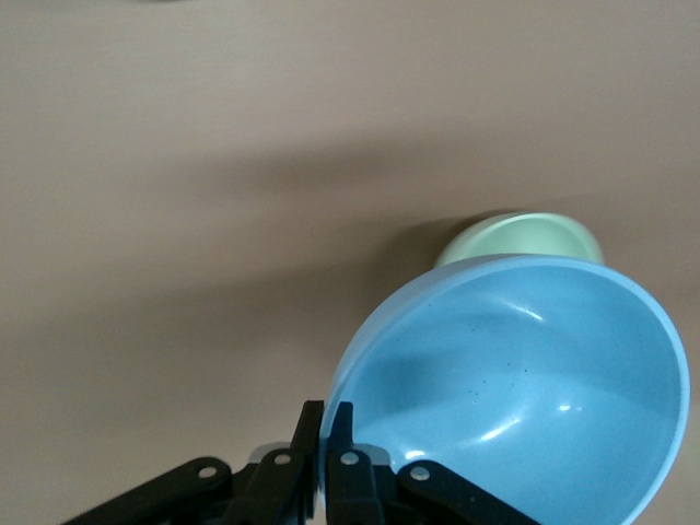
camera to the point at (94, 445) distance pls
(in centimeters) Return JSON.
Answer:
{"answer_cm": 36.6}
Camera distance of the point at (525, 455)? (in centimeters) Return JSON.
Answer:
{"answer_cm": 18.1}
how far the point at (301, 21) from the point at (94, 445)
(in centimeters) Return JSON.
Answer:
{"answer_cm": 38.1}
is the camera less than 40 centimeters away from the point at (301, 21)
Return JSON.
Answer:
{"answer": true}
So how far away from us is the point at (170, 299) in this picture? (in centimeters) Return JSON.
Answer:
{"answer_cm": 32.9}
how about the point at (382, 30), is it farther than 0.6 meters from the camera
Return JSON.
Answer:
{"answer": false}
